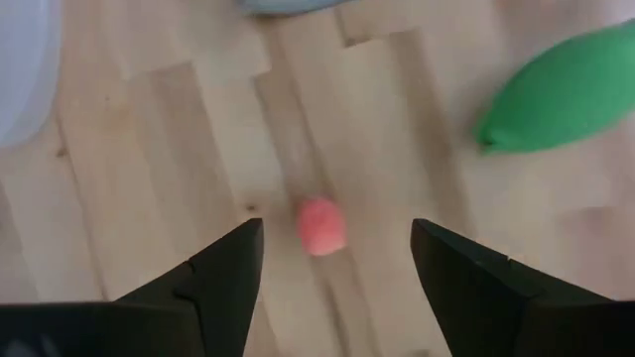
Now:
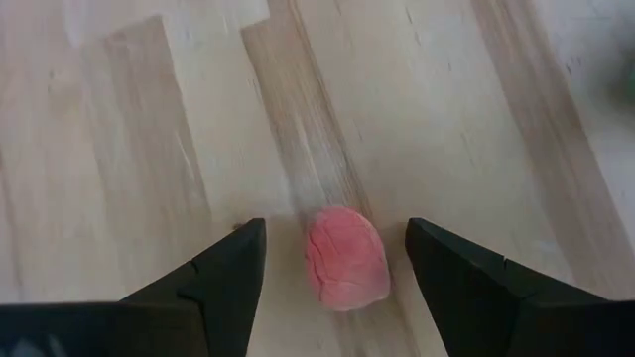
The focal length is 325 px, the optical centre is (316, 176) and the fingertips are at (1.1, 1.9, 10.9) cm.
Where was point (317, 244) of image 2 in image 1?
[303, 219]
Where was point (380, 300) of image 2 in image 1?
[339, 249]
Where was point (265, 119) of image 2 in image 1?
[268, 138]
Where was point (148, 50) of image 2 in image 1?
[182, 85]
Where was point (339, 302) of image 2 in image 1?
[317, 251]
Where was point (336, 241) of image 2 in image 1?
[315, 217]
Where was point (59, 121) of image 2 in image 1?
[114, 133]
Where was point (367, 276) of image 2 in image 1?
[333, 235]
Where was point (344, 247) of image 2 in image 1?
[320, 221]
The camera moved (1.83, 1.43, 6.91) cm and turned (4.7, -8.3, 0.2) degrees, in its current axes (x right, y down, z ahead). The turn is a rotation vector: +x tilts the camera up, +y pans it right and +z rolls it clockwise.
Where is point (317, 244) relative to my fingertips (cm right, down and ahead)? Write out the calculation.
In image 1: (303, 219)
Lens distortion: small
Without the rotation = (303, 219) rotated by (-4.7, 8.3, -0.2) degrees = (351, 247)
Parallax in x = 351 - 317 = 34 px
Pixels from centre = 351 - 316 = 35 px
Depth = (focal length * move right - pixels from centre * move ahead) / parallax = (325 * 1.83 - 35 * 6.91) / 34 = (594.75 - 241.85) / 34 = 352.9 / 34 = 10.4 cm
Right of the camera = (x - centre x) * depth / focal length = (317 - 316) * 10.4 / 325 = 0.0 cm
Down from the camera = (y - centre y) * depth / focal length = (244 - 176) * 10.4 / 325 = 2.2 cm
From the fingertips = (right, down, depth) - fingertips = (0.0, 2.2, 10.4) - (1.1, 1.9, 10.9) = (-1.1, 0.3, -0.5) cm
Between the fingers? yes
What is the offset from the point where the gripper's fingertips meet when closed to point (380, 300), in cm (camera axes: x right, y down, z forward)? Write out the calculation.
In image 1: (339, 249)
Lens distortion: small
Without the rotation = (339, 249) rotated by (-4.7, 8.3, -0.2) degrees = (389, 279)
Parallax in y = 279 - 300 = -21 px
Pixels from centre = 279 - 176 = 103 px
Depth = (focal length * move down - pixels from centre * move ahead) / parallax = (325 * 1.43 - 103 * 6.91) / (-21) = (464.75 - 711.73) / (-21) = -246.98 / (-21) = 11.8 cm
Right of the camera = (x - centre x) * depth / focal length = (380 - 316) * 11.8 / 325 = 2.3 cm
Down from the camera = (y - centre y) * depth / focal length = (300 - 176) * 11.8 / 325 = 4.5 cm
From the fingertips = (right, down, depth) - fingertips = (2.3, 4.5, 11.8) - (1.1, 1.9, 10.9) = (1.2, 2.6, 0.9) cm
Between the fingers? no
